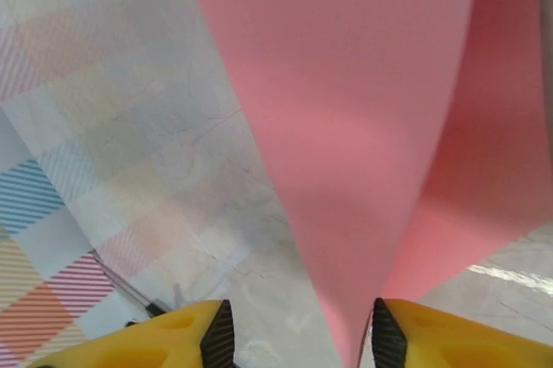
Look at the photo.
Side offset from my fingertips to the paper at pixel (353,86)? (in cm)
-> Right by 1.4 centimetres
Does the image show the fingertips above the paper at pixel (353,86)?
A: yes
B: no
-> B
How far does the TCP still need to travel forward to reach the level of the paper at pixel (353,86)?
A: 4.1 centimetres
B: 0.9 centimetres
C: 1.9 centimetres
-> A
